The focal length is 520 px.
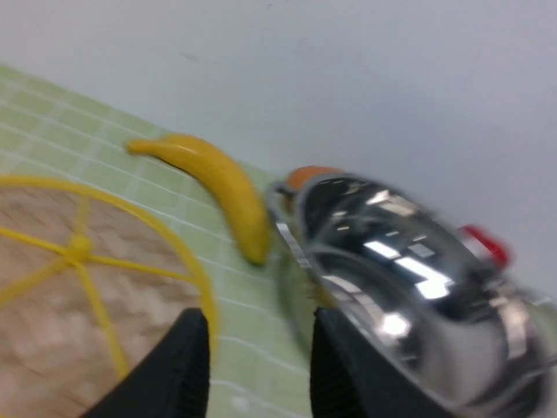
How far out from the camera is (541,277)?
2.363ft

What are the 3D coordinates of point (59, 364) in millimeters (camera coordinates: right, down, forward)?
(-103, 74, 243)

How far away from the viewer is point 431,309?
18.94 inches

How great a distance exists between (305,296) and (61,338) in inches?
7.38

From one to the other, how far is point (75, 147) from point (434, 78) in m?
0.367

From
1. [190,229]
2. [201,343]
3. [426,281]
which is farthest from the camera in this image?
[426,281]

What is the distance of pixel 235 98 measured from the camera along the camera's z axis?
0.557 meters

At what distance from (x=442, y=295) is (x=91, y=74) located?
1.333ft

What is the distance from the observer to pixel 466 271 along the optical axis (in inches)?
19.84

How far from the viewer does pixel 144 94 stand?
546mm

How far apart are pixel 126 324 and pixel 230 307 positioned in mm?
95

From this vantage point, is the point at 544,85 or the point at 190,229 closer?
the point at 190,229

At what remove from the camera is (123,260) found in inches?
12.33

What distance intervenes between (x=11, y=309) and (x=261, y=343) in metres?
0.159

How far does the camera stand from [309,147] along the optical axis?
23.60 inches

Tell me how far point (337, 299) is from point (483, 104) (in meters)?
0.335

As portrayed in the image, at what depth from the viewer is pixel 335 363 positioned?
0.094 m

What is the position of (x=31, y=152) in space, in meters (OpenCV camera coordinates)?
(-0.198, -0.045, 0.413)

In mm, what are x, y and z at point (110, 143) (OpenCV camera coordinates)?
(-156, -61, 480)

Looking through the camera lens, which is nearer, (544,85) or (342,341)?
(342,341)

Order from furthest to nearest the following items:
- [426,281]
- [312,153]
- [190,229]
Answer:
[312,153], [426,281], [190,229]

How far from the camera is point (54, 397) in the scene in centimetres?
23.1
